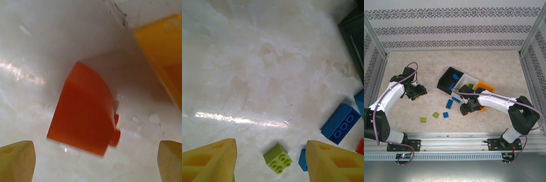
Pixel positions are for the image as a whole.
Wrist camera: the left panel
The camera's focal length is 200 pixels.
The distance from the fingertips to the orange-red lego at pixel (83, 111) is 2.1 cm.
